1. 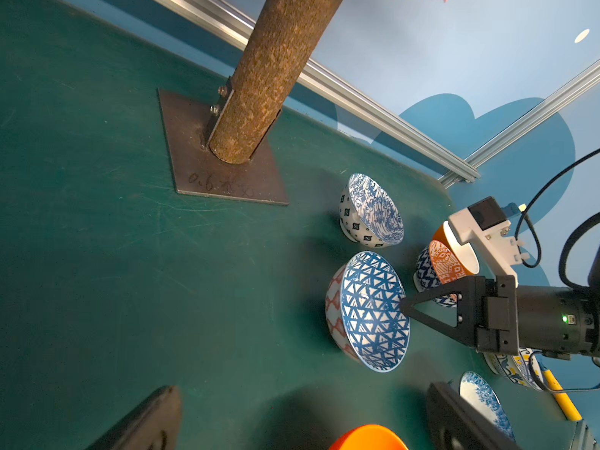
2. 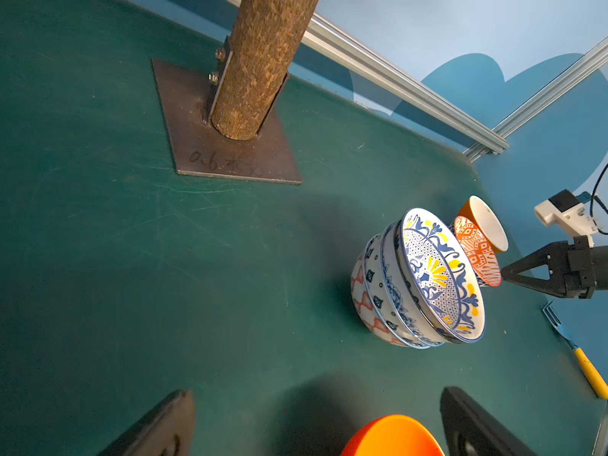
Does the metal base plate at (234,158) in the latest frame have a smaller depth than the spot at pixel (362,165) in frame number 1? Yep.
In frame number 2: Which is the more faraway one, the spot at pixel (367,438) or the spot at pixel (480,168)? The spot at pixel (480,168).
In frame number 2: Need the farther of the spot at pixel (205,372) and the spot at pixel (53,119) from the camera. The spot at pixel (53,119).
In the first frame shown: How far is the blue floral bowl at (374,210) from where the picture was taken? 41.4 centimetres.
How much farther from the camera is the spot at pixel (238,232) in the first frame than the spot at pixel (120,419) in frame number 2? 12.4 centimetres.
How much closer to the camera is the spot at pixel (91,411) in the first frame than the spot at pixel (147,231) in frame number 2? 5.5 centimetres.
